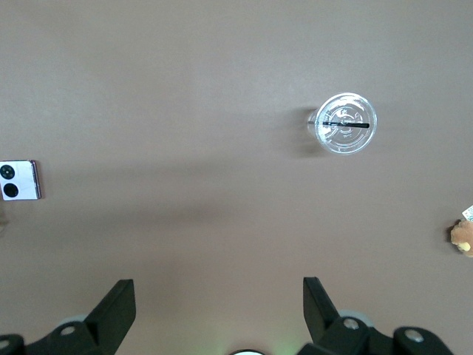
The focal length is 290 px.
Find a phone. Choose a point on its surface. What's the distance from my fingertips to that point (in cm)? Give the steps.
Where the fingertips would meet: pixel (219, 282), depth ≈ 16.4 cm
Phone: pixel (18, 181), depth ≈ 60.4 cm
Ahead = object depth − fingertip depth = 60.4 − 16.4 = 44.0 cm
Right of the fingertips ≈ -45.8 cm
Down from the fingertips ≈ -5.4 cm
Straight-line distance = √(ahead² + right² + down²) = √(44.0² + (-45.8)² + (-5.4)²) = 63.7 cm
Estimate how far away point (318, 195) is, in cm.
61.6
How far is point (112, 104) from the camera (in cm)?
58.7
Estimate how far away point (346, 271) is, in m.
0.65
